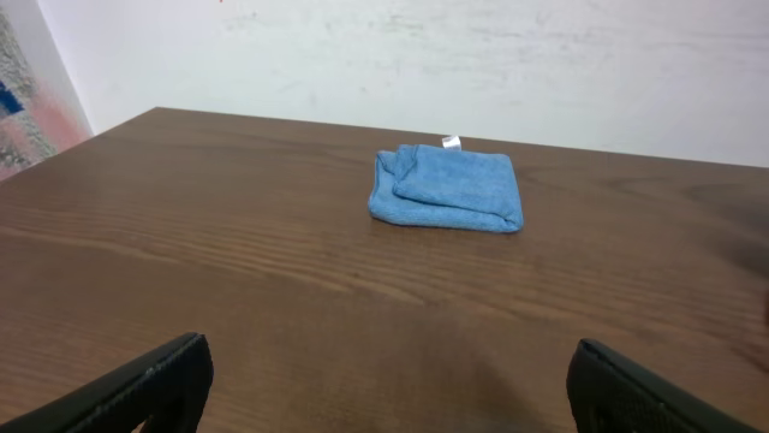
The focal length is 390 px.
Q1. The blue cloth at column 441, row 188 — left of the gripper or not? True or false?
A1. false

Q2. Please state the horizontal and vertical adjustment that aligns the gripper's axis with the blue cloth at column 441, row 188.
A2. The in-plane displacement from the gripper axis to the blue cloth at column 441, row 188 amounts to 0.057 metres to the right and 0.083 metres down.

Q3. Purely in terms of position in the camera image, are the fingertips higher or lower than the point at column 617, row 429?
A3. In the camera image, the fingertips appear higher than the point at column 617, row 429.

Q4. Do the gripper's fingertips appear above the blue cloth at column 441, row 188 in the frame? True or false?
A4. False.

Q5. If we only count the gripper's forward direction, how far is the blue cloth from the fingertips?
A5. Projected onto the approach axis, the distance from the fingertips to the blue cloth comes to 0.318 metres.

